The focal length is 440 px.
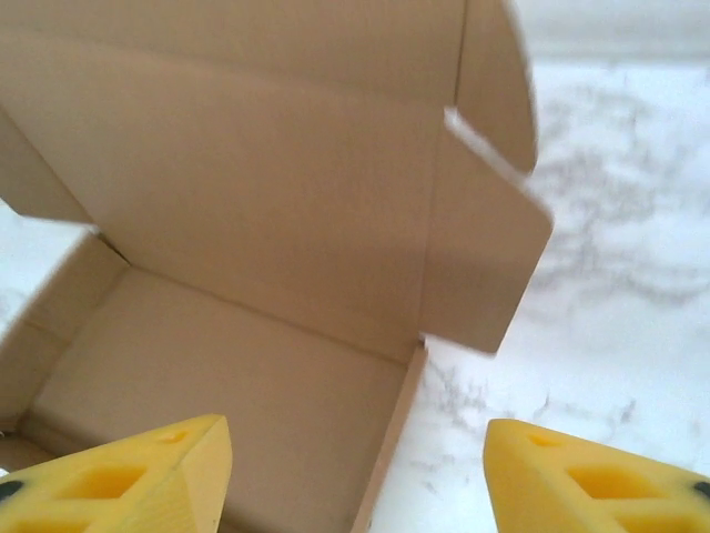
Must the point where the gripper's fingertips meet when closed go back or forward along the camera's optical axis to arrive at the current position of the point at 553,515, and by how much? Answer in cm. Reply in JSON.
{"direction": "back", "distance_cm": 3.1}

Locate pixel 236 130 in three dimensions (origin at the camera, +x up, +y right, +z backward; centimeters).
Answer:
(6.3, -5.3, -19.6)

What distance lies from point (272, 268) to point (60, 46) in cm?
15.7

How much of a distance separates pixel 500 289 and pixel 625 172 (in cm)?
26.4

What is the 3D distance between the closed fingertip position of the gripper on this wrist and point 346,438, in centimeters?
21.9

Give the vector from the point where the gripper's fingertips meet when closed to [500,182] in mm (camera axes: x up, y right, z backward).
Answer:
(67, 51, -60)

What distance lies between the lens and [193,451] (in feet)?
0.246

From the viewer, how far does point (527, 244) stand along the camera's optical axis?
165mm

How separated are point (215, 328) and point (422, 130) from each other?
0.837 feet

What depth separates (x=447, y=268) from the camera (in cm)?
20.6

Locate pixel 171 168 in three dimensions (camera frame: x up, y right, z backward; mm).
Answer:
(56, -101, -240)

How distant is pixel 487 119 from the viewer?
0.141m

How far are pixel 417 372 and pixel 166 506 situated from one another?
22.5cm

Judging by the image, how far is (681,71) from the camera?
0.422m

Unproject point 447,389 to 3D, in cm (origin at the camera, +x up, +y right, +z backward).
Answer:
(-8.3, 6.5, -30.6)

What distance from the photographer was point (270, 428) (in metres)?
0.308

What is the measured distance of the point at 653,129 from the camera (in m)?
0.392

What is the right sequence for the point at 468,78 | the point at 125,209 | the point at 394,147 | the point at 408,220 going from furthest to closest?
the point at 125,209, the point at 408,220, the point at 394,147, the point at 468,78

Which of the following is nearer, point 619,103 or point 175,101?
point 175,101

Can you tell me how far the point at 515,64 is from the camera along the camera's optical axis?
12.4cm

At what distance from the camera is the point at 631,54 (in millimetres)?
442

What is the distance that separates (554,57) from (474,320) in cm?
36.8

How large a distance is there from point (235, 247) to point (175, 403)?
13.4cm

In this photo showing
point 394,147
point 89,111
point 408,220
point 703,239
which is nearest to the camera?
point 394,147

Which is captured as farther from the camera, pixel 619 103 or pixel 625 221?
pixel 619 103

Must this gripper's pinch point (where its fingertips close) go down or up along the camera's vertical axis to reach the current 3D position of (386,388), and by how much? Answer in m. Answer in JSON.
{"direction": "down", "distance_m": 0.048}
